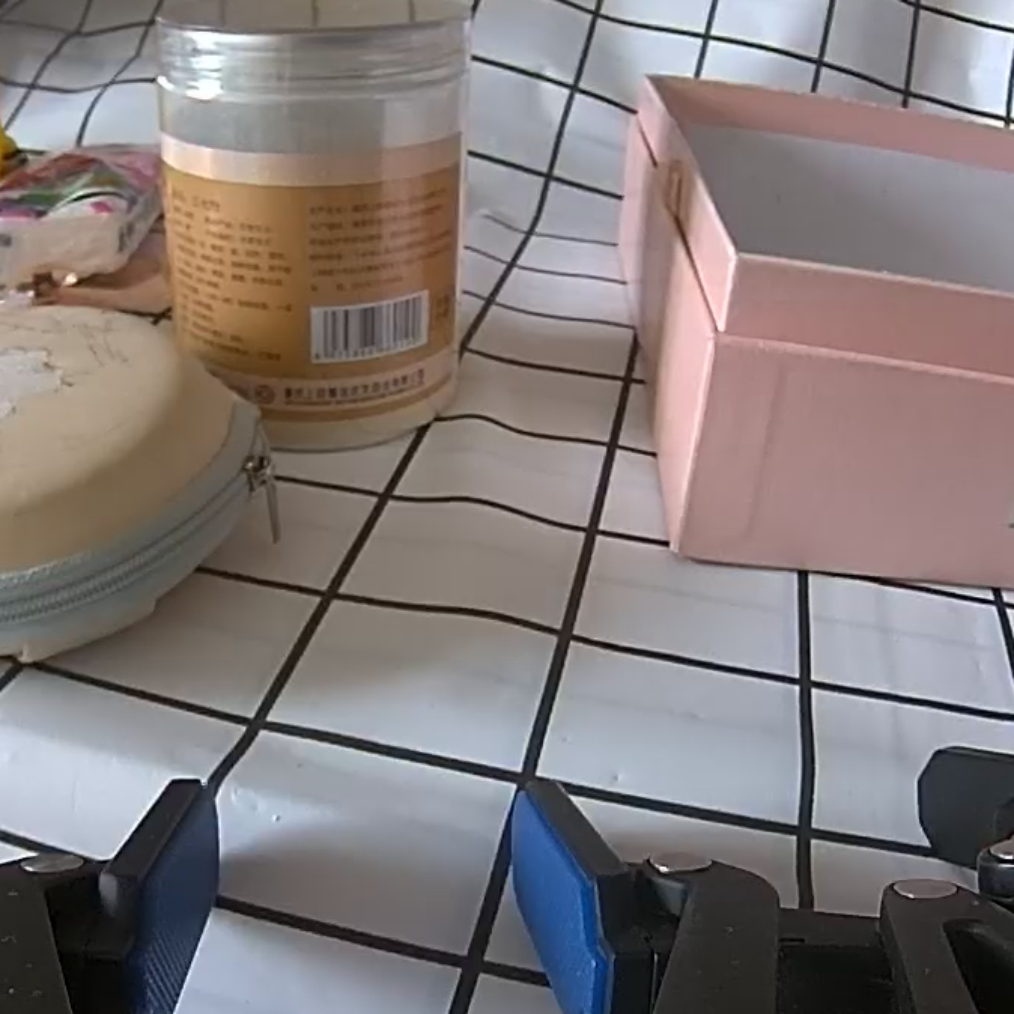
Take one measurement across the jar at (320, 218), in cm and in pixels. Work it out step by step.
Real size ≈ 6.8 cm
Opposite edges: (166, 218), (461, 218)
Size in the image = 461 − 166 = 295 px
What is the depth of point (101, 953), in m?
0.10
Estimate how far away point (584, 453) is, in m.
0.27
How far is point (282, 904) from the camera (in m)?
0.16
